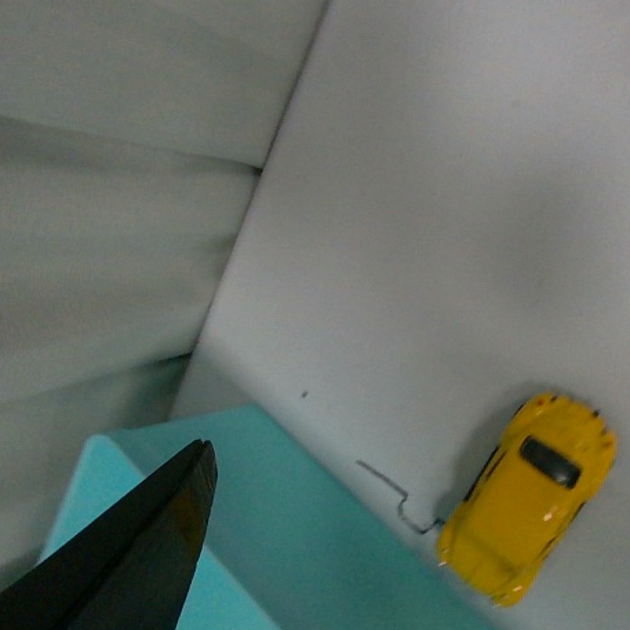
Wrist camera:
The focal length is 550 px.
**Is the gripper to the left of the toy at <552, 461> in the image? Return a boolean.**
True

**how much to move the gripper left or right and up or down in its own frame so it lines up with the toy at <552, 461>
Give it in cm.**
6.3 cm right, 9.2 cm down.

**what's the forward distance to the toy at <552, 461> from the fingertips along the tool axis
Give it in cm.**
9.1 cm.

